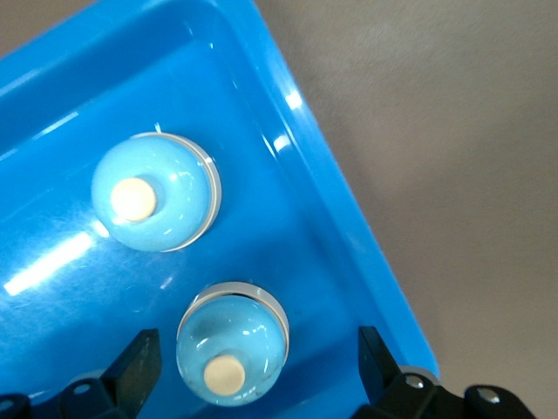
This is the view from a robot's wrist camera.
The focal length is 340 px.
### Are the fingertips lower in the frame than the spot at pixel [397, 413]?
No.

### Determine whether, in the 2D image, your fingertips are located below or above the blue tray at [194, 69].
The fingertips appear below the blue tray at [194, 69] in the 2D image.

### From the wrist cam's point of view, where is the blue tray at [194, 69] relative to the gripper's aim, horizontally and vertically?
Shift it 36 millimetres left and 134 millimetres up.

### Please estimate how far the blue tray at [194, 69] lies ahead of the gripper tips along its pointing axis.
Around 36 millimetres to go.

